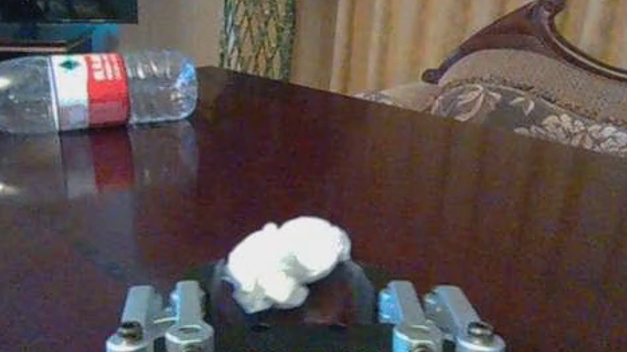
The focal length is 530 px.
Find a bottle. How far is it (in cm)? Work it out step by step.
Pixel: (32, 94)
Edge pixels: (59, 56), (63, 130)
Apparent span = sqrt((63 - 59)^2 + (130 - 56)^2) = 74 px
True span ≈ 5.9 cm
Distance from the camera = focal length * true span / apparent span = 530 * 5.9 / 74 = 42.3 cm
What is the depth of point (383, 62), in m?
2.446
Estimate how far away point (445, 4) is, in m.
2.219
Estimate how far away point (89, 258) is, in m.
0.258
